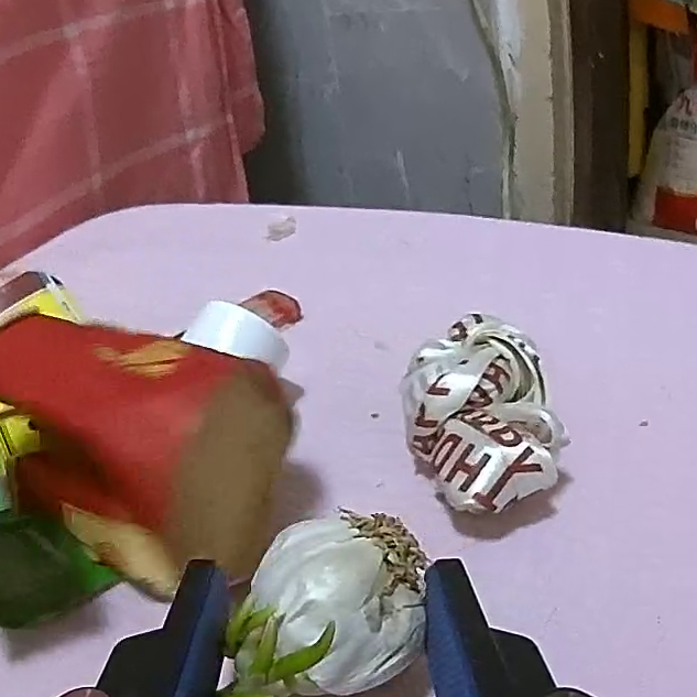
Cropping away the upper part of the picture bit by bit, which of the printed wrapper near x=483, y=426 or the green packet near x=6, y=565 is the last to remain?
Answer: The green packet.
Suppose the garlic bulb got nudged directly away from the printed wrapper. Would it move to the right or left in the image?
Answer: Left.
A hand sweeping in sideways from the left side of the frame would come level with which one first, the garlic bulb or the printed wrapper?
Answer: The garlic bulb.
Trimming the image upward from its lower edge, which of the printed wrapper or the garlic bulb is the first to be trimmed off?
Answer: The garlic bulb.
